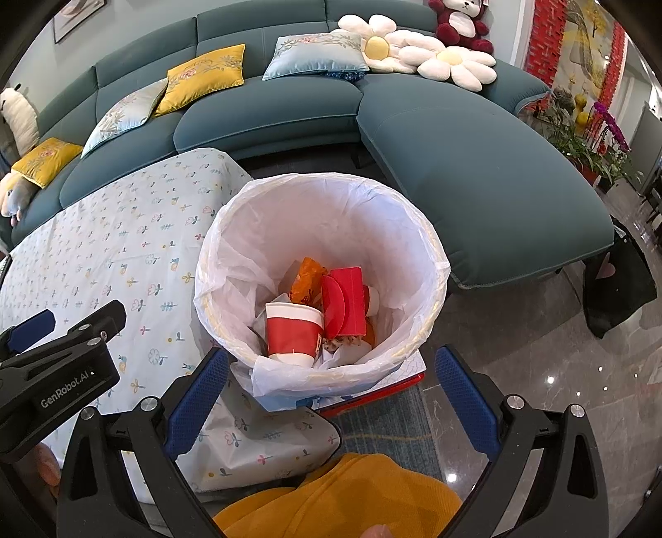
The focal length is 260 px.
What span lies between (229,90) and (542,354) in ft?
4.952

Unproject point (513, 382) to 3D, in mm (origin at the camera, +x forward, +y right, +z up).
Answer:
(585, 544, -314)

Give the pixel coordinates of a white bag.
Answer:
(232, 265)

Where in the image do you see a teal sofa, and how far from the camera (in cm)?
(476, 166), 46.4 cm

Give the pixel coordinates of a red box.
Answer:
(352, 300)

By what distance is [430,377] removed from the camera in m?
0.611

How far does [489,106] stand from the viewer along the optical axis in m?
0.707

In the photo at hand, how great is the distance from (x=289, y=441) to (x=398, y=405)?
0.429 metres

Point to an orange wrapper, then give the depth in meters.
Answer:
[304, 279], 0.379 meters

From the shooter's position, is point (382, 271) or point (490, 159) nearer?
point (382, 271)

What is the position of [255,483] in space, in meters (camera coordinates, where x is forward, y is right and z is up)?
(0.183, -0.076, -0.202)

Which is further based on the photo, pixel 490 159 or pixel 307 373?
pixel 490 159

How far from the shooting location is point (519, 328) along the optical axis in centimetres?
67.4

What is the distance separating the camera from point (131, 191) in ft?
1.219

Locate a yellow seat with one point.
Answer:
(344,501)

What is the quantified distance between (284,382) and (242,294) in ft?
0.506

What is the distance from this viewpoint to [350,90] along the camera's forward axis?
76.3 cm

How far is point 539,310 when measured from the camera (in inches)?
27.75

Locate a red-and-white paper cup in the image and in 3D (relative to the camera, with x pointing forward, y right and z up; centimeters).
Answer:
[292,333], at (32.5, -5.2, -7.2)

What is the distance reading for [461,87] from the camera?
83.0 centimetres

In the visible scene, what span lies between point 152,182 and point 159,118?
0.700 metres

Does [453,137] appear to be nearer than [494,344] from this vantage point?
Yes

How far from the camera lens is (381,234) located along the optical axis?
1.107ft
